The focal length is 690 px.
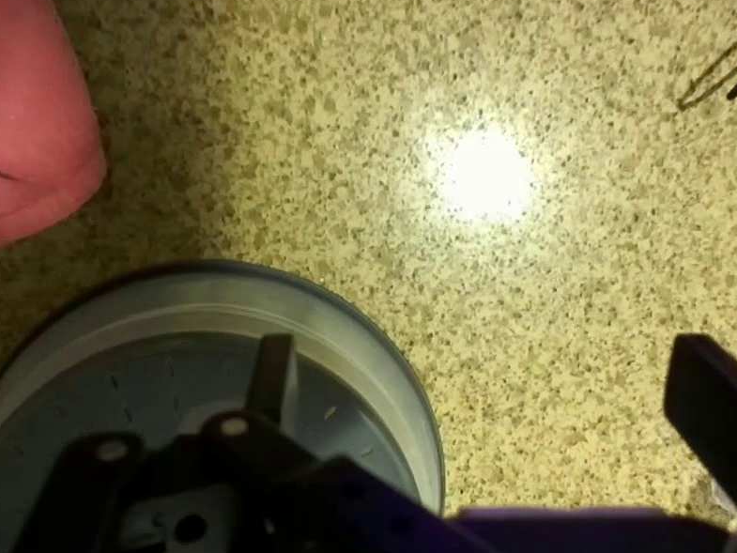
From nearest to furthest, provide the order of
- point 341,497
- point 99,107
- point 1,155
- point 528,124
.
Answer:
1. point 341,497
2. point 1,155
3. point 99,107
4. point 528,124

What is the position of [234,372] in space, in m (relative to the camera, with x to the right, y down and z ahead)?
(-0.058, 0.041, 0.294)

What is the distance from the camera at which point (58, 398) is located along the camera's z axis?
28.6 cm

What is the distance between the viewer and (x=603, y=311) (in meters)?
0.404

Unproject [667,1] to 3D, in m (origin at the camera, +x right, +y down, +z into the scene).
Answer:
(0.168, -0.154, 0.394)

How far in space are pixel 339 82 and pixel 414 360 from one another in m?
0.159

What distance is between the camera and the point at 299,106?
370 mm

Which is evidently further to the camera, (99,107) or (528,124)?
(528,124)

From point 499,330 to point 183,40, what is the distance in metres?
0.232

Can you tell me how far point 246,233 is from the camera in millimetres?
372

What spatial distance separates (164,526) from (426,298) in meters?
0.287

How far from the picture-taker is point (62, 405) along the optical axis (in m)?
0.286

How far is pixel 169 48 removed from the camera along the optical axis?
35.8 centimetres

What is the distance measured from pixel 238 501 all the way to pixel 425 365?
0.291 meters

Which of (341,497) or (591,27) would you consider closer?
(341,497)

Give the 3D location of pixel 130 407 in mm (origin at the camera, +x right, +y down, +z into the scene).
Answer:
(-101, 56, 290)

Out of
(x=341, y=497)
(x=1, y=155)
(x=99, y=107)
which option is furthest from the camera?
(x=99, y=107)

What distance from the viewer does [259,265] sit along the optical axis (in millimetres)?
374

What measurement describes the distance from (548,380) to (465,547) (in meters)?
0.340

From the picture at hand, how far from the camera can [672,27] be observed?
39.5cm

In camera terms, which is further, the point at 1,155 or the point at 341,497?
the point at 1,155

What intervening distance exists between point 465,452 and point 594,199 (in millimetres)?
164

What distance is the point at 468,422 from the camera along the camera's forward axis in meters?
0.399
